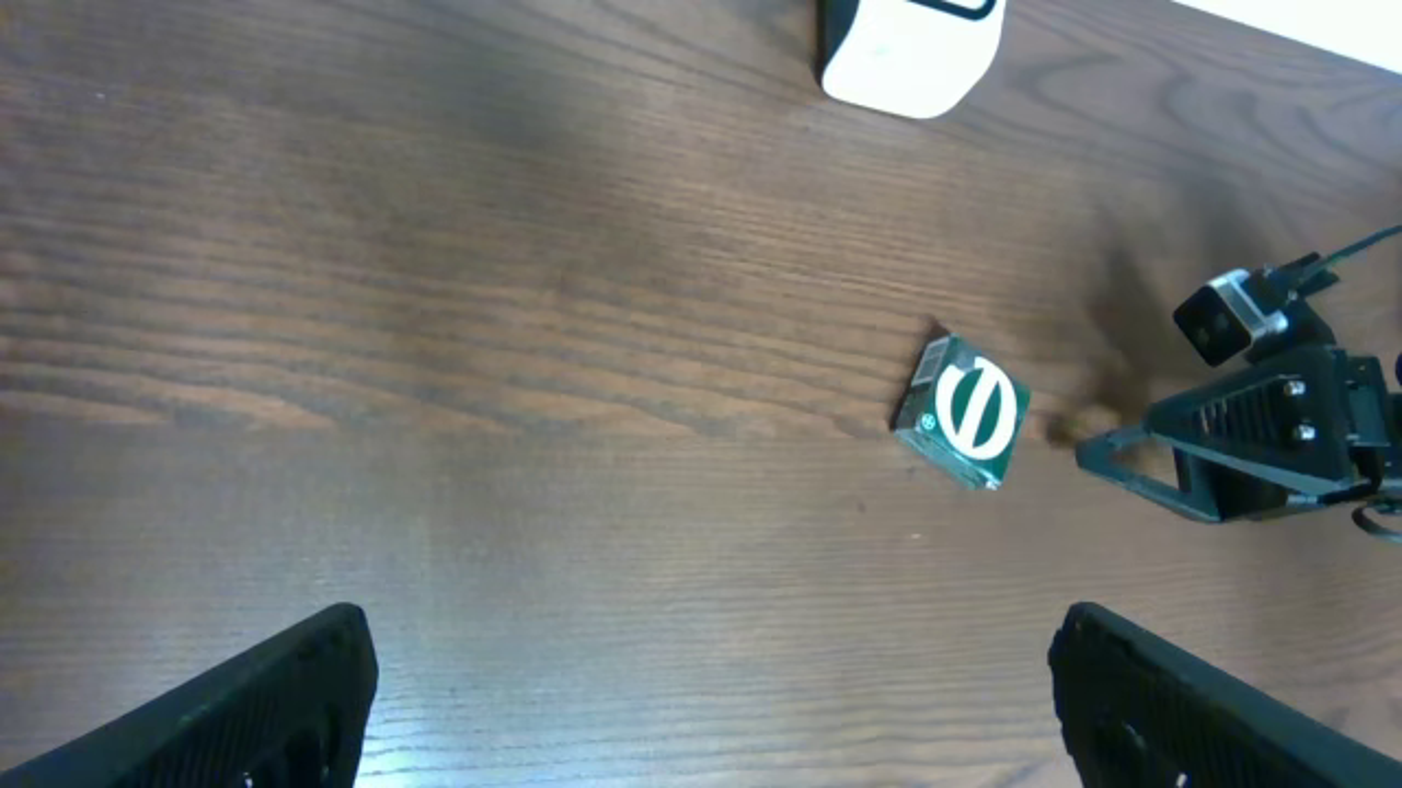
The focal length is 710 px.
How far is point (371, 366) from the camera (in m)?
0.310
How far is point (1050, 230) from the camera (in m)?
0.462
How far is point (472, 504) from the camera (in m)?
0.315
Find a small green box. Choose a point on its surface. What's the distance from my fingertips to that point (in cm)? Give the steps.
Where the fingertips would meet: at (699, 647), depth ~ 9.5 cm
Small green box: at (960, 414), depth ~ 37.4 cm
Forward = object depth - fingertip depth = 37.4 - 9.5 = 27.9 cm
Right of the fingertips ~ 13.4 cm
Down from the fingertips ~ -2.4 cm
Total distance = sqrt(forward**2 + right**2 + down**2) = sqrt(27.9**2 + 13.4**2 + (-2.4)**2) = 31.0 cm
